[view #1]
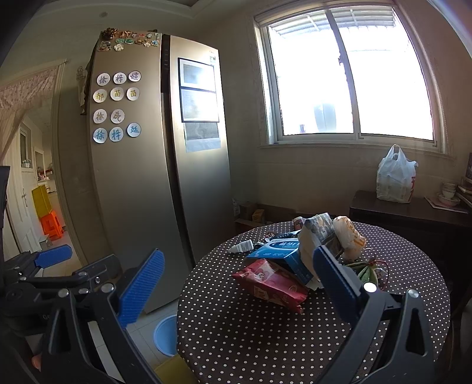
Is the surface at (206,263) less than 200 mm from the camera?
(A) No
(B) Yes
(A)
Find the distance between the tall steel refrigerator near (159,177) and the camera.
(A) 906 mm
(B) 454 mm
(A)
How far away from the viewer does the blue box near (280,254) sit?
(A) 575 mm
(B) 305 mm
(B)
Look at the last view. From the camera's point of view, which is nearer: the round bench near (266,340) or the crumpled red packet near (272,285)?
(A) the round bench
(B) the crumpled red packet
(A)
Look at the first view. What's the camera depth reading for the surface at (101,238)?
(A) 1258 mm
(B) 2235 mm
(A)
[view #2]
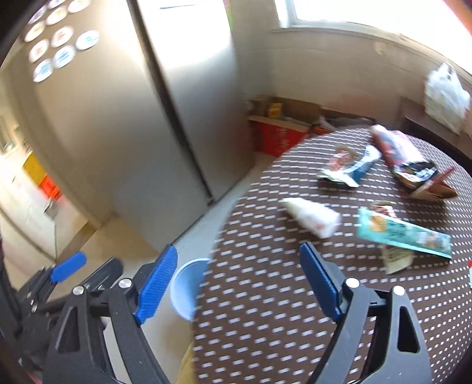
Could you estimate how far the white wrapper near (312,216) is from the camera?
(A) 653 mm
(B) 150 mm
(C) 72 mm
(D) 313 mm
(B)
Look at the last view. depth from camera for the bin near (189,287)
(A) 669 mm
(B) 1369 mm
(A)
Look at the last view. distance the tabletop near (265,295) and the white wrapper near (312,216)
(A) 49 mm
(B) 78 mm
(B)
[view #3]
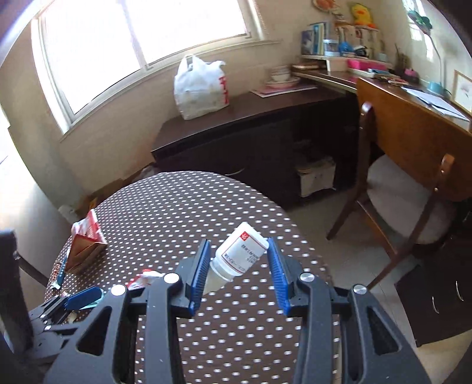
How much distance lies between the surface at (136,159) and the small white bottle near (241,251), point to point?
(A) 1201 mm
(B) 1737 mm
(A)
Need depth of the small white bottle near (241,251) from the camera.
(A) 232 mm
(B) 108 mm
(B)
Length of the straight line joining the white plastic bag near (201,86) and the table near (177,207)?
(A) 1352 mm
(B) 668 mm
(B)
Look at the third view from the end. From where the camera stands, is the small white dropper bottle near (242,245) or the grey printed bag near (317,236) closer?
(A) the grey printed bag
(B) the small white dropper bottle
(A)
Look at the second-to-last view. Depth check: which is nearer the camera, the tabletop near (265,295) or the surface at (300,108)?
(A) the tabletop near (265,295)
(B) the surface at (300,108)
(A)
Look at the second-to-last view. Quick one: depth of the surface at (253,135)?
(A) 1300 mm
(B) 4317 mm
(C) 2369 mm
(A)
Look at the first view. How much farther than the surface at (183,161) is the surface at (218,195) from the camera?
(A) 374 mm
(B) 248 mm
(B)
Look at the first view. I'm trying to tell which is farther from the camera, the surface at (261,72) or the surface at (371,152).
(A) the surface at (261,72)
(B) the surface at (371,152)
(A)
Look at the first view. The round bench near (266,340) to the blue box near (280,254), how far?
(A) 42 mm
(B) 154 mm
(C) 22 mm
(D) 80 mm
(B)
